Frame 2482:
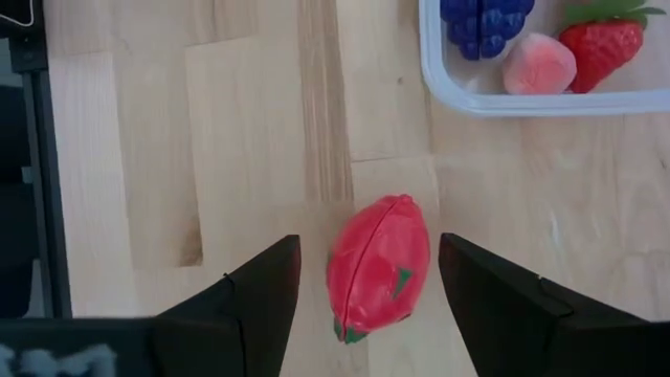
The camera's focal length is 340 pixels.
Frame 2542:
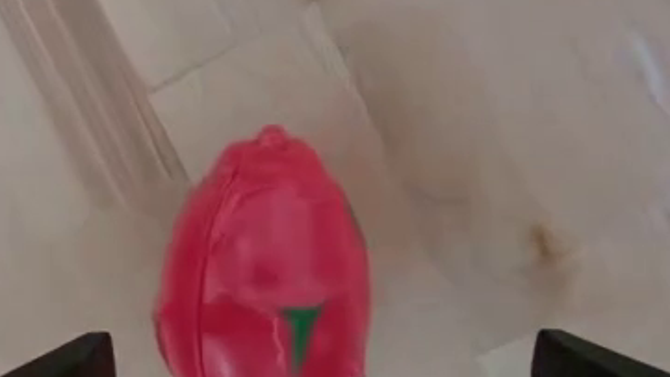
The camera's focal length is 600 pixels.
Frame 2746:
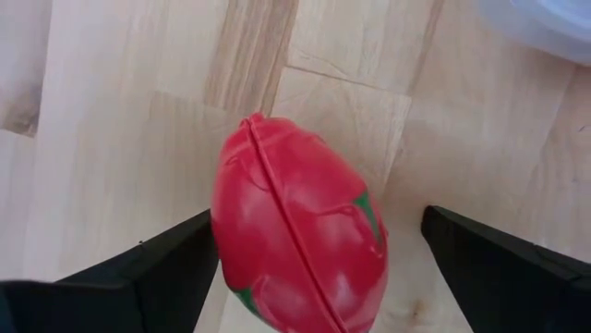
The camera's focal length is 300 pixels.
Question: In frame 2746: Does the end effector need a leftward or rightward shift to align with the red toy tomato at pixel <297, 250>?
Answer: Left

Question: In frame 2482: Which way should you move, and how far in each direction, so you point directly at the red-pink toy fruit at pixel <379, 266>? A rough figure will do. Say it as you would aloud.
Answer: Right by one centimetre, down by three centimetres

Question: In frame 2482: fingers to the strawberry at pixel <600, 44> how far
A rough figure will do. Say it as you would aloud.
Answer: Fifteen centimetres

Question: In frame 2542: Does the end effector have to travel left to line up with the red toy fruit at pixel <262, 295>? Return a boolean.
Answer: True

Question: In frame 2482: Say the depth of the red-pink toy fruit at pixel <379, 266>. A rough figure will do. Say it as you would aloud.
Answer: Fifteen centimetres

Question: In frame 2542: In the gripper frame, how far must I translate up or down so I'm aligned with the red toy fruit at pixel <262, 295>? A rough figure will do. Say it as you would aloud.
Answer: Up by one centimetre

